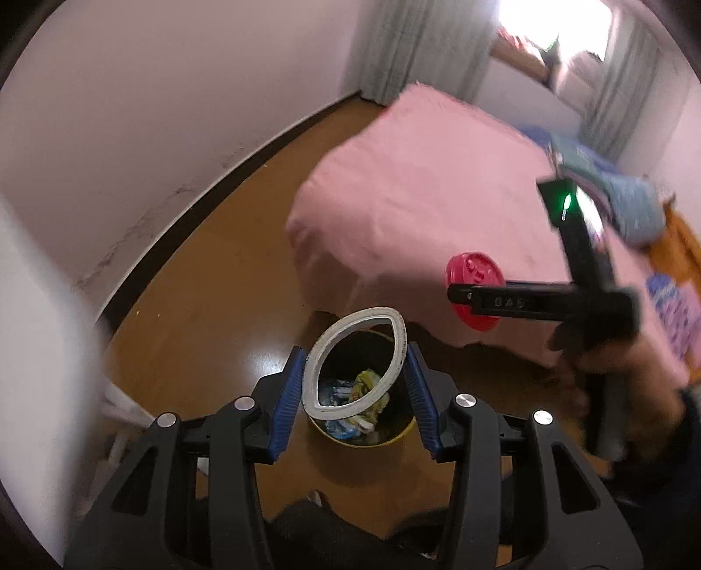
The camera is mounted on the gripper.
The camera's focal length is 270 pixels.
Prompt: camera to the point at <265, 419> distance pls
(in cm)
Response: 7.5 centimeters

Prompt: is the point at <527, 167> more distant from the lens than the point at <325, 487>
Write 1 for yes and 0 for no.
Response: 1

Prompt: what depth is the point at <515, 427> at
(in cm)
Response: 6.9 centimeters

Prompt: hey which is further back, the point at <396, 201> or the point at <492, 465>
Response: the point at <396, 201>

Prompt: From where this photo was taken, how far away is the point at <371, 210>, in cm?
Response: 49.1 centimeters

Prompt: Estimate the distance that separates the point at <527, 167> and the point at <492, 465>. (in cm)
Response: 143.7 centimeters

